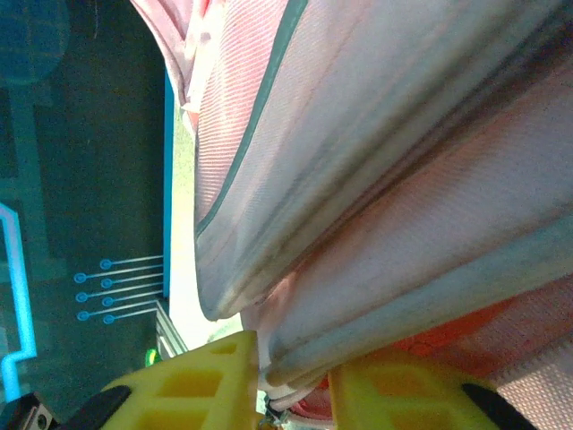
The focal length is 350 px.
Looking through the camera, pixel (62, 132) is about 19 inches away.
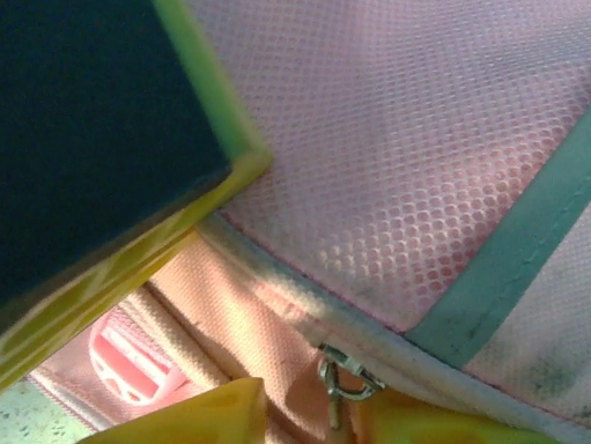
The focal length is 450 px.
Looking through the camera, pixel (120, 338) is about 5 inches away.
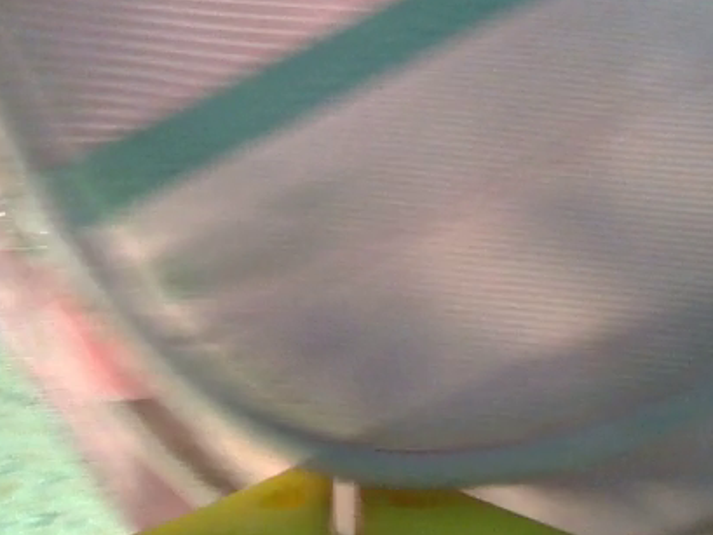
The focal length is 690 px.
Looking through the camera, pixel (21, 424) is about 8 inches away.
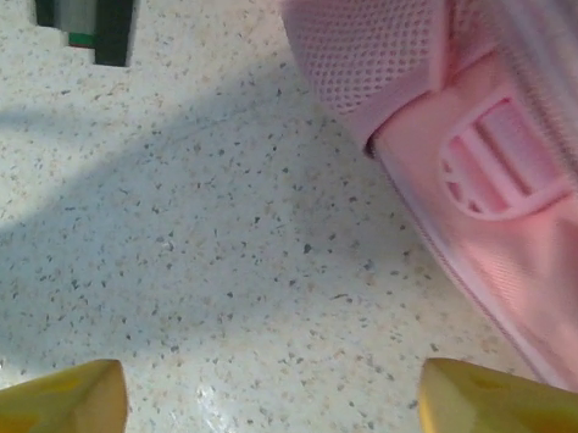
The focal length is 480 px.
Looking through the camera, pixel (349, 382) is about 7 inches away.
